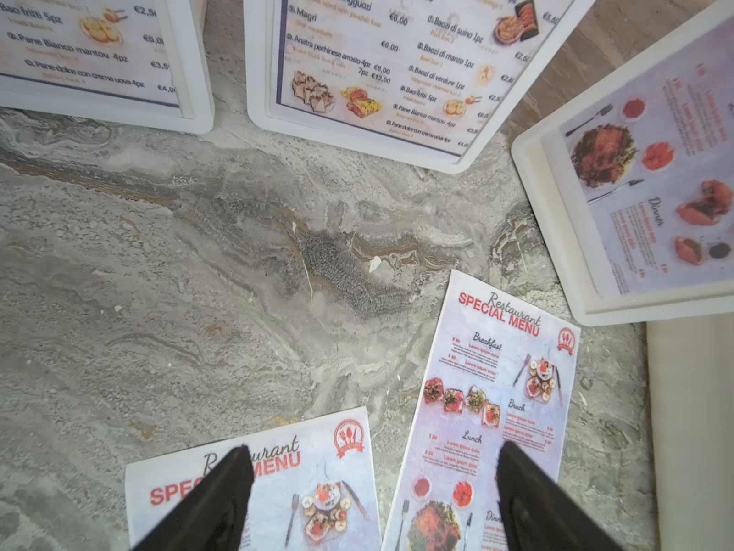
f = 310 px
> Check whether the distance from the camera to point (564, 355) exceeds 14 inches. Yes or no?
no
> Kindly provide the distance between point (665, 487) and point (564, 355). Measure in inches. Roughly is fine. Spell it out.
five inches
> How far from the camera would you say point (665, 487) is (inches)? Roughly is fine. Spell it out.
ten inches
